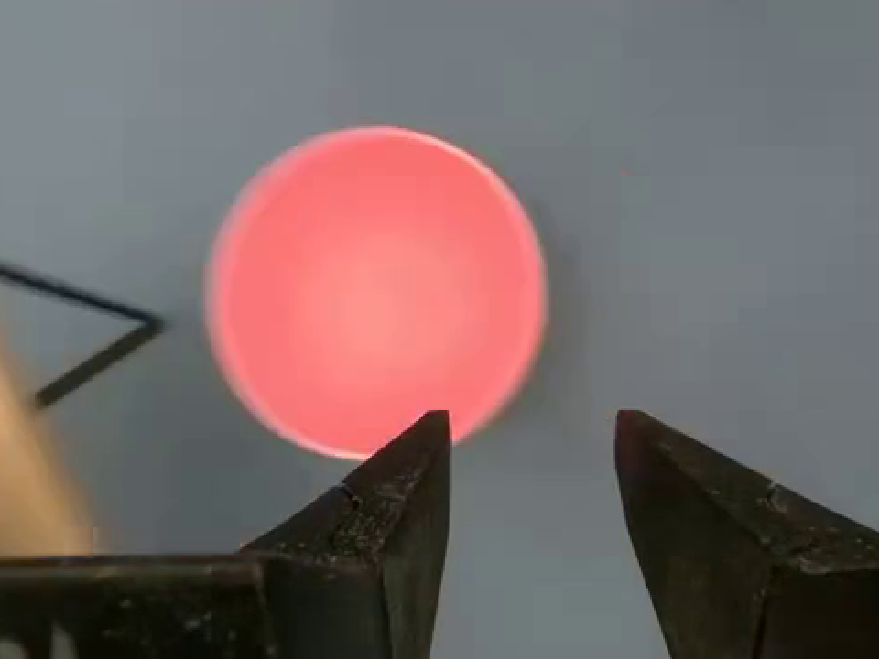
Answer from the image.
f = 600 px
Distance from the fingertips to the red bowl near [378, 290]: 0.21 metres.
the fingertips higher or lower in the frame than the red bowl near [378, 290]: Lower.
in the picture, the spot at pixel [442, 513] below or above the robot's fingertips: Below.
